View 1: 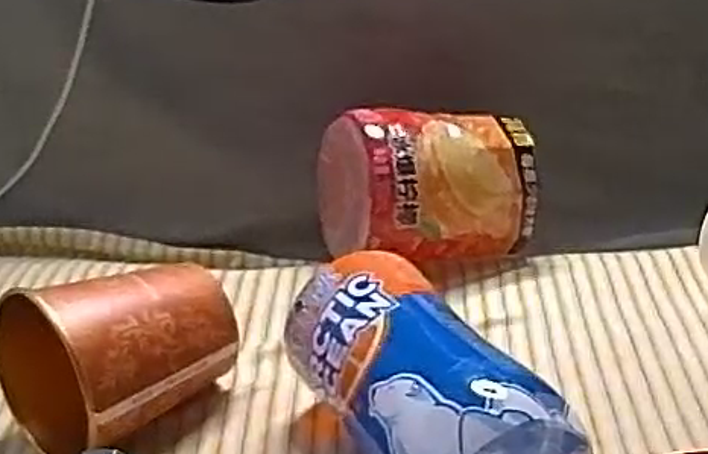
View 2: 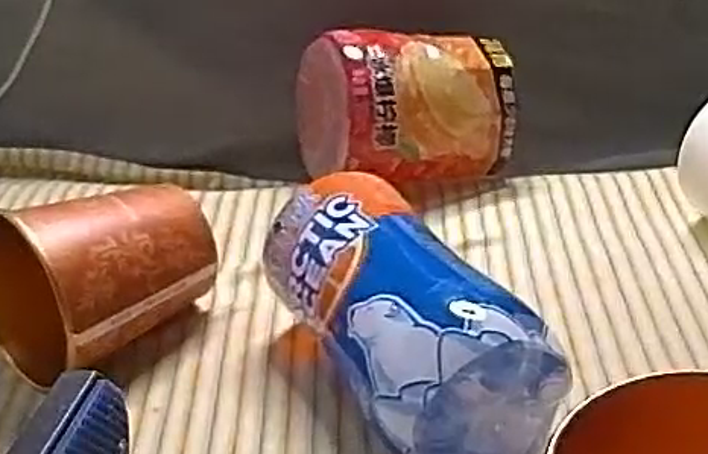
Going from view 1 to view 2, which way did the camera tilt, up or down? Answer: down
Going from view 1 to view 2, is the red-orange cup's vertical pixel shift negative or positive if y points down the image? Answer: negative
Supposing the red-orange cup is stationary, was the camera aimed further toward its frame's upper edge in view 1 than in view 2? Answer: yes
